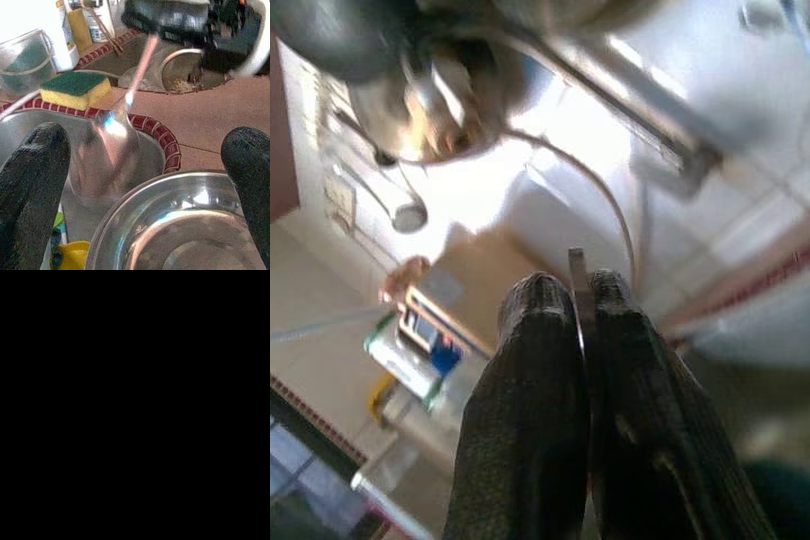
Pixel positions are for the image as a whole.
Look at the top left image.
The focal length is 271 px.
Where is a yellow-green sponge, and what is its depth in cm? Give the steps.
Location: (75, 89)
Edges: (42, 85), (106, 94)
Size in pixels = √((106 − 42)² + (94 − 85)²) = 65 px
Actual size ≈ 10.5 cm
Distance from the camera = focal length × actual size / size in pixels = 271 × 10.5 / 65 = 43.8 cm
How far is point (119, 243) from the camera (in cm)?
18.7
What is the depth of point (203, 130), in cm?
30.3
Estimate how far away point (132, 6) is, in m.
0.211
